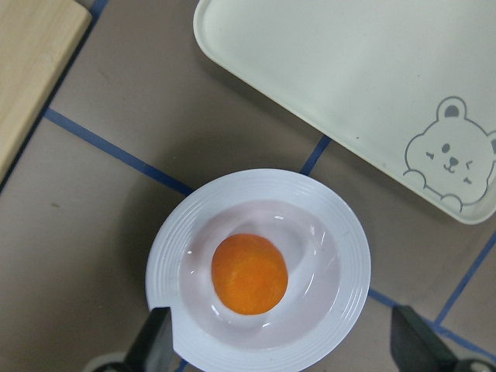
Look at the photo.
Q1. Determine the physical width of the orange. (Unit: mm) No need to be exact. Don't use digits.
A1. Seventy millimetres

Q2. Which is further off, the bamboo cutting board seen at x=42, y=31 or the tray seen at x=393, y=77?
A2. The tray

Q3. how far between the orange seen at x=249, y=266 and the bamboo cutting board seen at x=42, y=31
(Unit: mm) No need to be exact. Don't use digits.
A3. Two hundred sixty-nine millimetres

